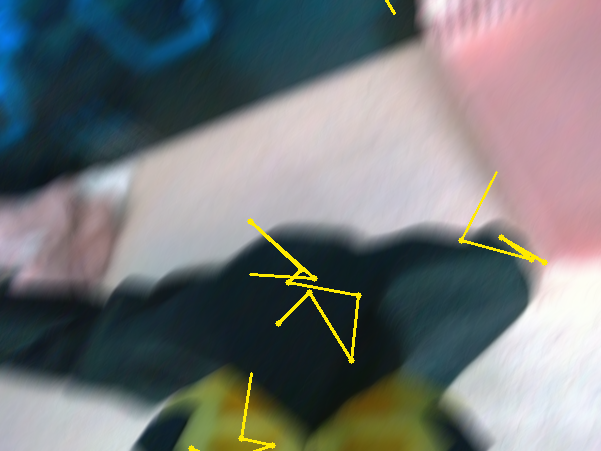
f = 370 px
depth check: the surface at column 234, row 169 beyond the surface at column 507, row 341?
Yep
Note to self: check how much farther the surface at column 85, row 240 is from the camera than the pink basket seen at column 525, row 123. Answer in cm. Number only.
19.7
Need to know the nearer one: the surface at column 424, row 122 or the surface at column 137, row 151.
surface at column 424, row 122
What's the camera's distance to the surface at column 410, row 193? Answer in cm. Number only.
43.2
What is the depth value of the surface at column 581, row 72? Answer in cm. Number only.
39.4
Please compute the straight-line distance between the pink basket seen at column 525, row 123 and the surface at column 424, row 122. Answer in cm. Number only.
11.0
